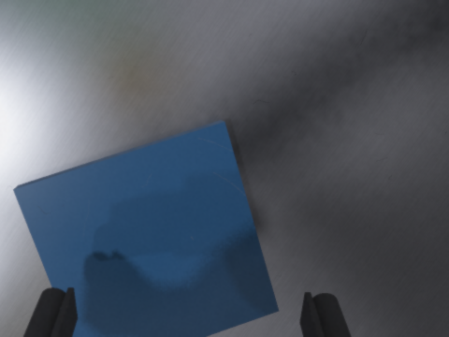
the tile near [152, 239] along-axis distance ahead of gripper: 3cm.
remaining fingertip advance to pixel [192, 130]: 5cm.
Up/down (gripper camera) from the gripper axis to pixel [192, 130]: Up.
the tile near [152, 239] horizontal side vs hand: Left.
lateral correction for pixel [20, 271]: Left.
